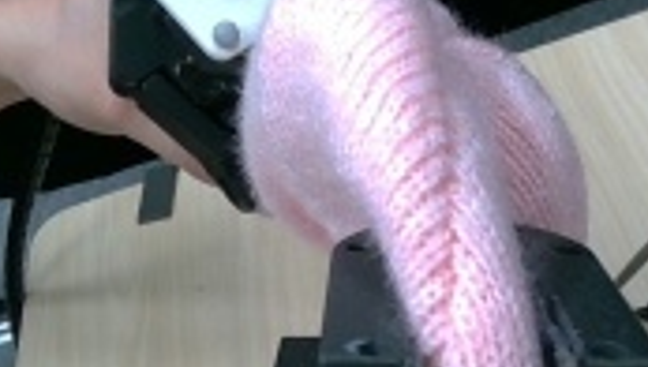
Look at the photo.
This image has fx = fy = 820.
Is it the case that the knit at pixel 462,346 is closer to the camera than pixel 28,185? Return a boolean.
True
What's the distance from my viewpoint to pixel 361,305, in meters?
0.090 meters.
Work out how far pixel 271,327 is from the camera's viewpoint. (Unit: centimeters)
41.2 centimeters.
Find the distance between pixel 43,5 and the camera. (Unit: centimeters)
30.0 centimeters.
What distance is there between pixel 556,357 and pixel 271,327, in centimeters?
33.8 centimeters.
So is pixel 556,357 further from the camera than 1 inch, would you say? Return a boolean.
True
